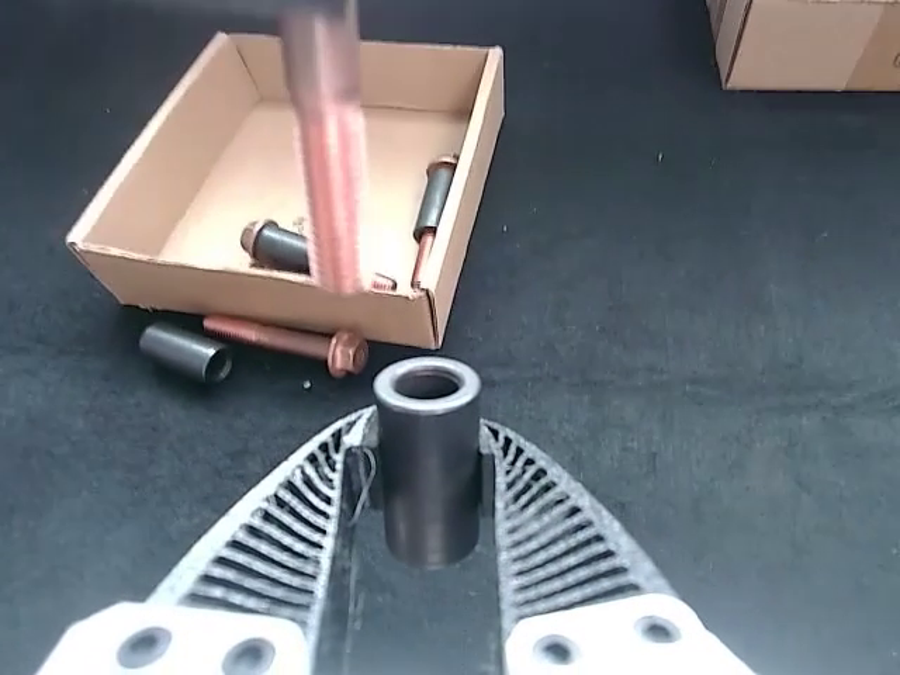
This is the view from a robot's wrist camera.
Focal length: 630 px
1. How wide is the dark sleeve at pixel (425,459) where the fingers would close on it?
0.019 m
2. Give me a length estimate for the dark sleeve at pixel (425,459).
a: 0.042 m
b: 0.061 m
a: 0.042 m
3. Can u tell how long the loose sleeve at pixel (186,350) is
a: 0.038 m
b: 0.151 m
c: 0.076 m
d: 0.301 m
a: 0.038 m
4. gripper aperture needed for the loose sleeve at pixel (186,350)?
0.017 m
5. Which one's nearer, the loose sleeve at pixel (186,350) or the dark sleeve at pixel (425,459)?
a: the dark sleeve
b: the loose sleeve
a: the dark sleeve
